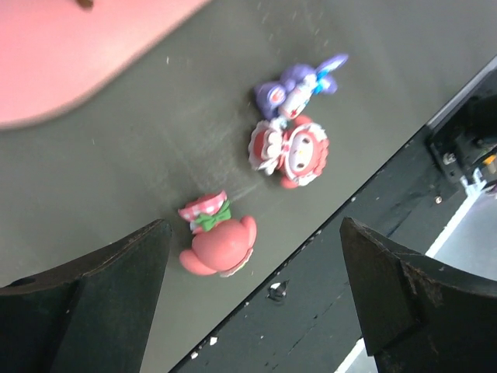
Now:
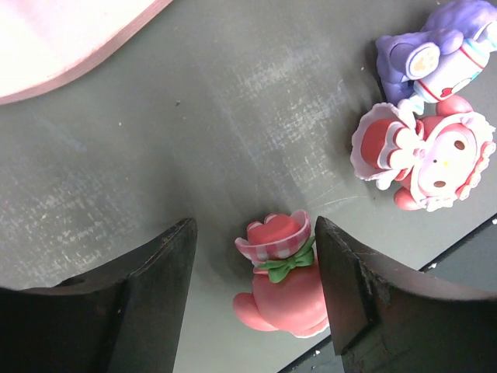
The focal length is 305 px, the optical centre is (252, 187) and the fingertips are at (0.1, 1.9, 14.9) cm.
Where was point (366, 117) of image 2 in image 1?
[254, 132]
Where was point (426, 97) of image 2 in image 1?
[285, 116]
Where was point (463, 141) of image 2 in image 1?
[307, 138]
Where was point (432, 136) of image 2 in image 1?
[291, 137]
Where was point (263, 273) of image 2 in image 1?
[198, 229]
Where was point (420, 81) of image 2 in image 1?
[280, 107]
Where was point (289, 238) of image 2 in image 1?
[212, 199]
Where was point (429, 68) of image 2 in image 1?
[281, 99]
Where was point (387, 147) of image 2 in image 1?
[265, 145]
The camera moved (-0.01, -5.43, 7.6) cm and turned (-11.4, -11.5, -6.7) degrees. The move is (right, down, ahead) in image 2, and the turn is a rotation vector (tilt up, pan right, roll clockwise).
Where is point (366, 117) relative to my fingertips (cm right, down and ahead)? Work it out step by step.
In image 1: (254, 132)
Lens distortion: small
Corrected for the turn = (254, 132) rotated by (11.4, 11.5, 6.7) degrees = (329, 68)
Shift in y = 68 - 117 = -49 px
Pixels from centre = 68 - 187 = -119 px
Depth = (focal length * move down - pixels from centre * move ahead) / shift = (305 * (-5.43) - (-119) * 7.6) / (-49) = (-1656.15 - (-904.4)) / (-49) = -751.75 / (-49) = 15.3 cm
Right of the camera = (x - centre x) * depth / focal length = (366 - 252) * 15.3 / 305 = 5.7 cm
Down from the camera = (y - centre y) * depth / focal length = (117 - 187) * 15.3 / 305 = -3.5 cm
From the fingertips = (right, down, depth) - fingertips = (5.7, -3.5, 15.3) - (0.1, 1.9, 14.9) = (5.6, -5.4, 0.4) cm
Is that point where the fingertips would close? no
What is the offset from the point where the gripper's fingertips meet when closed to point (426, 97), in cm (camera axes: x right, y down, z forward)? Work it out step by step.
In image 1: (285, 116)
Lens distortion: small
Corrected for the turn = (285, 116) rotated by (11.4, 11.5, 6.7) degrees = (367, 51)
Shift in x = 367 - 426 = -59 px
Pixels from centre = 367 - 252 = 115 px
Depth = (focal length * move right - pixels from centre * move ahead) / shift = (305 * (-0.01) - 115 * 7.6) / (-59) = (-3.05 - 874) / (-59) = -877.05 / (-59) = 14.9 cm
Right of the camera = (x - centre x) * depth / focal length = (426 - 252) * 14.9 / 305 = 8.5 cm
Down from the camera = (y - centre y) * depth / focal length = (97 - 187) * 14.9 / 305 = -4.4 cm
From the fingertips = (right, down, depth) - fingertips = (8.5, -4.4, 14.9) - (0.1, 1.9, 14.9) = (8.4, -6.3, 0.0) cm
Is that point where the fingertips would close? no
